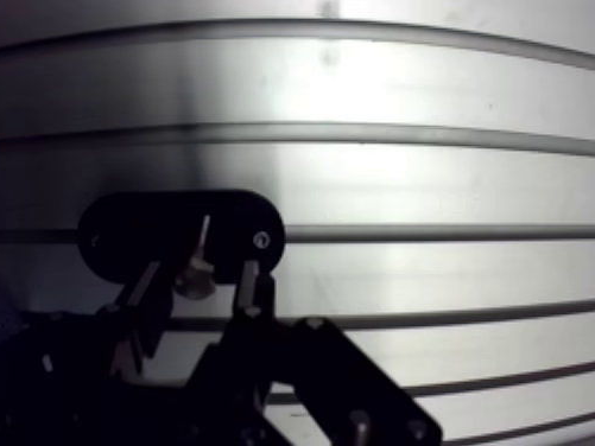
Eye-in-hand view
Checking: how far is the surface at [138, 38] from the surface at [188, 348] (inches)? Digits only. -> 6.5
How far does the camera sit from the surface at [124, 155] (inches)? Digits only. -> 8.3
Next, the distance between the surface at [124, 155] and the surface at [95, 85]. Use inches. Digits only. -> 1.5
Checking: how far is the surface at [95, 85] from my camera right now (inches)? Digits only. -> 7.9
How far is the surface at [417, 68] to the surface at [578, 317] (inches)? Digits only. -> 7.4
